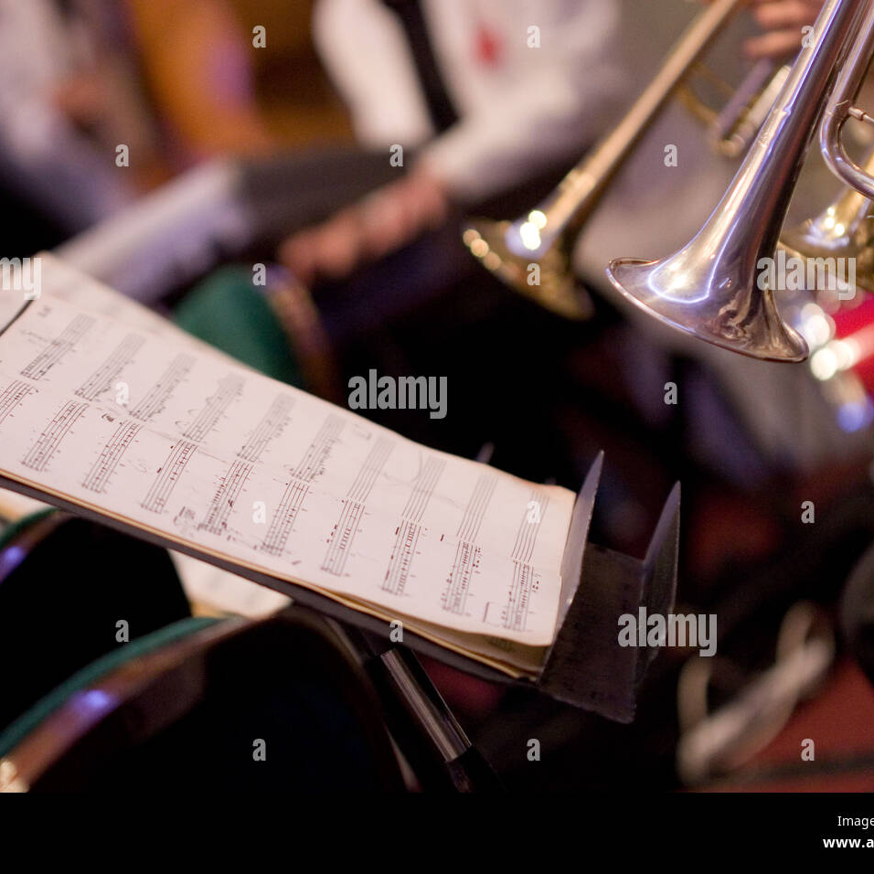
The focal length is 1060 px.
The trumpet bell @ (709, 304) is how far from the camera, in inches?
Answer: About 24.2 inches from the camera.
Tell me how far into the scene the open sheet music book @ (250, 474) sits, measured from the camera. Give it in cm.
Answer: About 52.5 centimeters from the camera.
